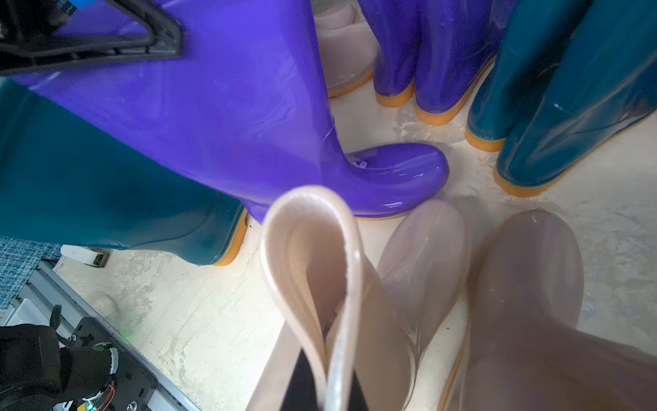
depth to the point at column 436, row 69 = 0.299m
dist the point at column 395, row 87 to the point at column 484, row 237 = 0.221m
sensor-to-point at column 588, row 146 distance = 0.255m
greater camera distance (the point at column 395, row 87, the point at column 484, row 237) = the point at column 395, row 87
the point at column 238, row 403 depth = 0.319m
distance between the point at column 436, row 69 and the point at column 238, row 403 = 0.443m
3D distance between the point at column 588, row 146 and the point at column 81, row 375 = 0.642m
